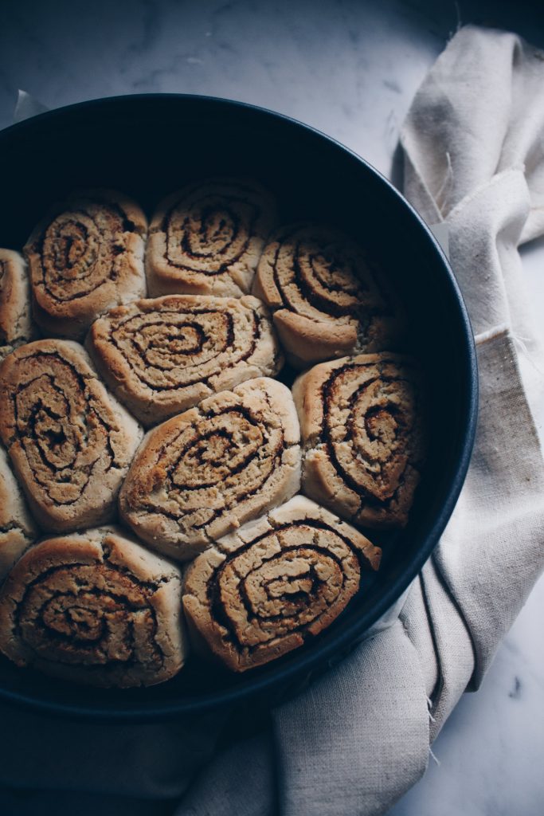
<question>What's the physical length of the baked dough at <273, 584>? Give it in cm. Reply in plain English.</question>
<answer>Approximately 8.0cm.</answer>
